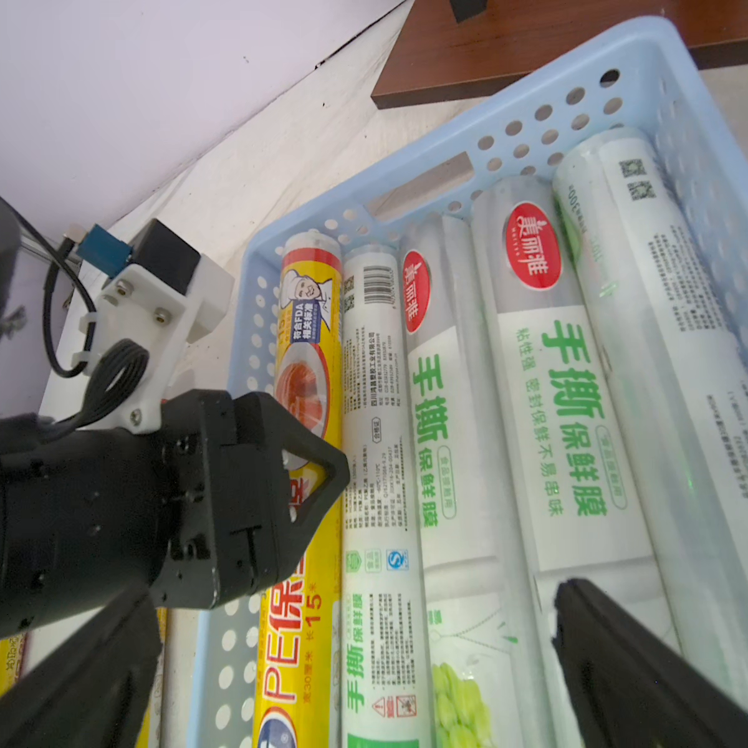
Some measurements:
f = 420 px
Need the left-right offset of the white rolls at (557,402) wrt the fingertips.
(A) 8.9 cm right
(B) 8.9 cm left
(A) 8.9 cm right
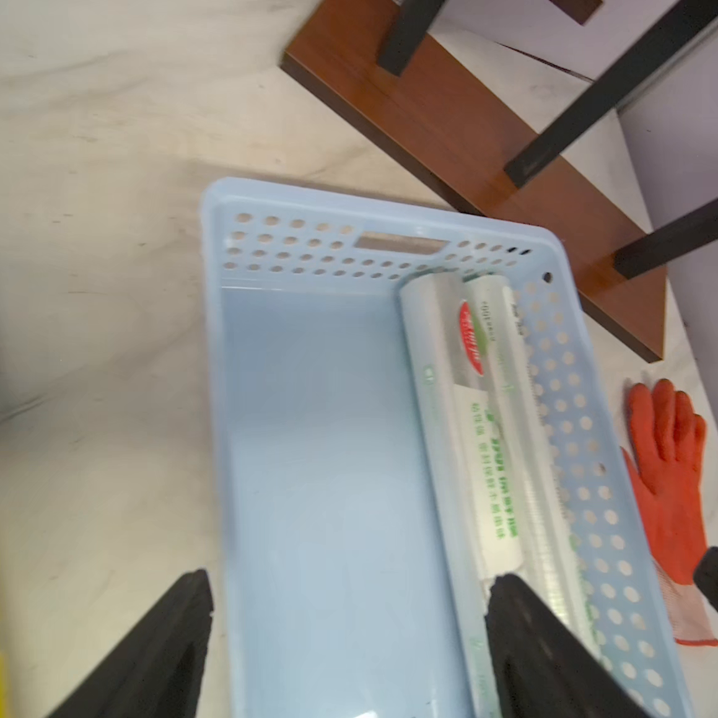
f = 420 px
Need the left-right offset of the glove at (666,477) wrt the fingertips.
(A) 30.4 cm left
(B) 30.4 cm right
(B) 30.4 cm right
